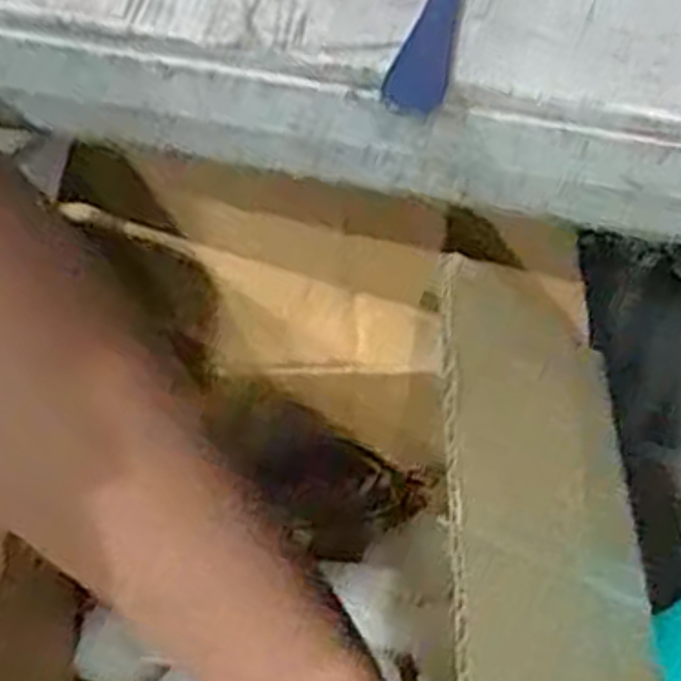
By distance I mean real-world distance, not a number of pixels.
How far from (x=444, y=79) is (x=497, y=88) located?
15mm

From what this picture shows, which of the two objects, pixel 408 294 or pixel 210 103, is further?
pixel 408 294

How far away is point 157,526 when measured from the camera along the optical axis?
0.32m

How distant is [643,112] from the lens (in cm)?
30.2

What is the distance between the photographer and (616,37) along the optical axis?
317mm

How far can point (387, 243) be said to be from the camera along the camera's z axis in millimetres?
405

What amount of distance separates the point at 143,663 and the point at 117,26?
11.09 inches

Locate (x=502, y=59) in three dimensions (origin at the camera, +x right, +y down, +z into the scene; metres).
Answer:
(0.046, -0.080, 0.313)

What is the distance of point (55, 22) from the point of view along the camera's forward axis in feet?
1.07

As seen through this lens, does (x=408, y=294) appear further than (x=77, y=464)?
Yes

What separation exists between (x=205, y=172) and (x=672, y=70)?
6.72 inches

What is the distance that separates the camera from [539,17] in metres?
0.32

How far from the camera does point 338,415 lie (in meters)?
0.42

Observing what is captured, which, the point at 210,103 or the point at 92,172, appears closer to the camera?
the point at 210,103

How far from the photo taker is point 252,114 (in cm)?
32.7

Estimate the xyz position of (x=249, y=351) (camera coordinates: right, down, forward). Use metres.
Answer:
(-0.031, 0.004, 0.395)

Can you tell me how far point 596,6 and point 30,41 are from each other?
163 mm

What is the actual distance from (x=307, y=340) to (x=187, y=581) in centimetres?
10.6

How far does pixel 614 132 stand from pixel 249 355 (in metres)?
0.15

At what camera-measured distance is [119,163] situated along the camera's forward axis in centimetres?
39.3

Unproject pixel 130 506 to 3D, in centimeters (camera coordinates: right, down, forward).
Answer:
(-5.7, 4.6, 31.7)
